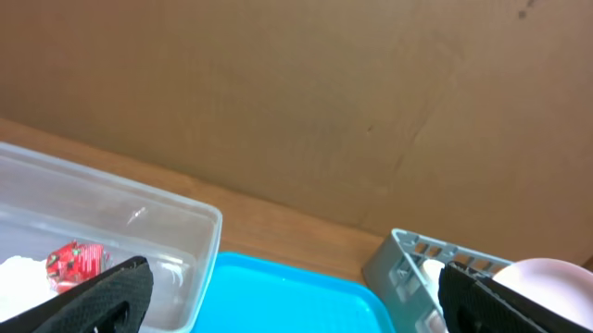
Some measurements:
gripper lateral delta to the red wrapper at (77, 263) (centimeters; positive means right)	-22.8
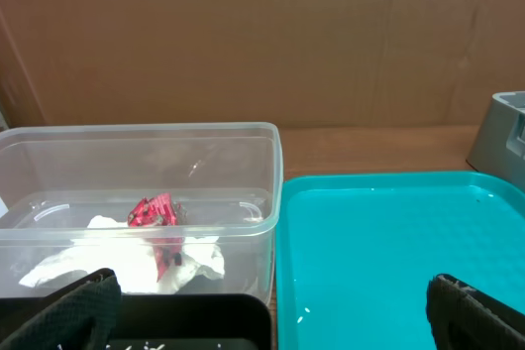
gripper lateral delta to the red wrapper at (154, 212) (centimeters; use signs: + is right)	-12.0
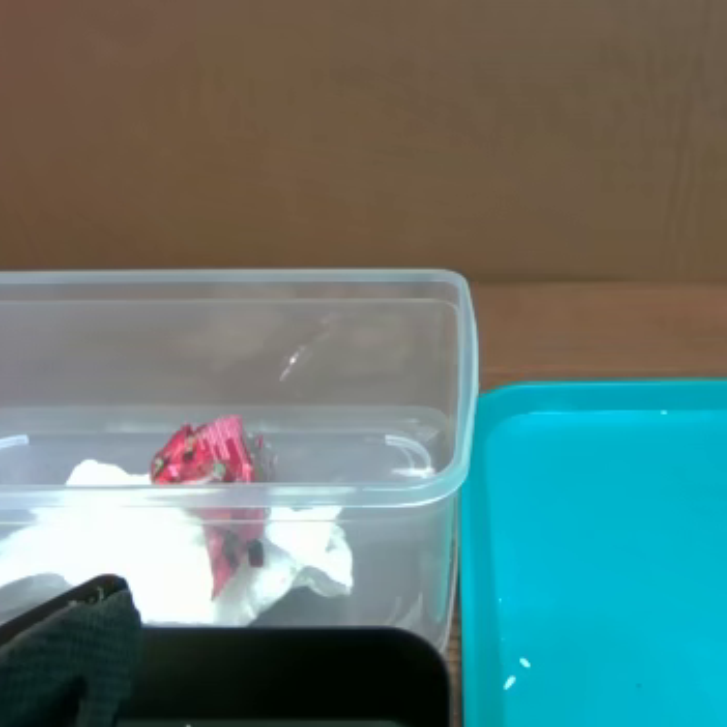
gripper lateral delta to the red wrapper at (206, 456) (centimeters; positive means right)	-12.0
